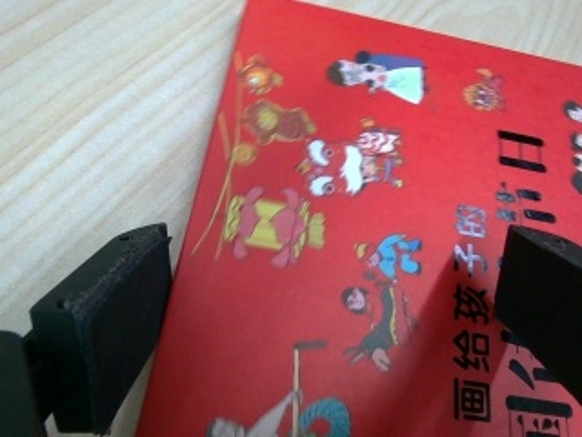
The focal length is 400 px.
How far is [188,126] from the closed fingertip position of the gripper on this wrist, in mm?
56

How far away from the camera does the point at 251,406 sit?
3.12 inches

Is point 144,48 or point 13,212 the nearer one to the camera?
point 13,212

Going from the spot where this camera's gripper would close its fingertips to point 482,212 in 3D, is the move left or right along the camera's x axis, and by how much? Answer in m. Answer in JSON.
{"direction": "right", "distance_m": 0.036}

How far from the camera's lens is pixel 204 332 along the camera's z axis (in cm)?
8.3

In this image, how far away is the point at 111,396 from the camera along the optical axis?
6.5 centimetres

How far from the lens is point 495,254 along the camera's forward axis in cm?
9.5

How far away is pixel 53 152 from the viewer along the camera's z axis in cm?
11.1

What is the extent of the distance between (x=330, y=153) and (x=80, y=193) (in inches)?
2.69

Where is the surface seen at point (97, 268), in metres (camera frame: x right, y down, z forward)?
(-0.033, 0.009, 0.068)

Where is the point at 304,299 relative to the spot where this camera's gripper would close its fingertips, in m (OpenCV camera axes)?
(-0.009, 0.010, -0.026)

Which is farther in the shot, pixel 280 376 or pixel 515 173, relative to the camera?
pixel 515 173

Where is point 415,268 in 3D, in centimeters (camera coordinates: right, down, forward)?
(2.9, 1.2, 9.2)

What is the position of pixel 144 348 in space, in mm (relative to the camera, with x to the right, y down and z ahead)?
(-28, 25, 77)

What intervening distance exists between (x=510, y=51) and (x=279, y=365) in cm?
11.6

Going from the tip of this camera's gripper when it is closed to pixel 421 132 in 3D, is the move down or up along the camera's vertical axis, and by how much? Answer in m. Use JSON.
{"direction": "up", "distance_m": 0.031}

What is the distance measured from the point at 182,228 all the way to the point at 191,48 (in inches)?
2.44

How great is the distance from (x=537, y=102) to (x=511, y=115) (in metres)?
0.012

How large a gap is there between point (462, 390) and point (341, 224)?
0.146 ft

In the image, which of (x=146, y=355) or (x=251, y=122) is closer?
(x=146, y=355)

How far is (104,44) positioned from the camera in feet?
0.412

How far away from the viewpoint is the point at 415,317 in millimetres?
88

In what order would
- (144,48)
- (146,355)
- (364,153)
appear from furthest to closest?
1. (144,48)
2. (364,153)
3. (146,355)

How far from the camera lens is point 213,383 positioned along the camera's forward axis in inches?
3.16

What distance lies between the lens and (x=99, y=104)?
11.8cm

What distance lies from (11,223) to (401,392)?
0.342 ft

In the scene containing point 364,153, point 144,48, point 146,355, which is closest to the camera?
point 146,355
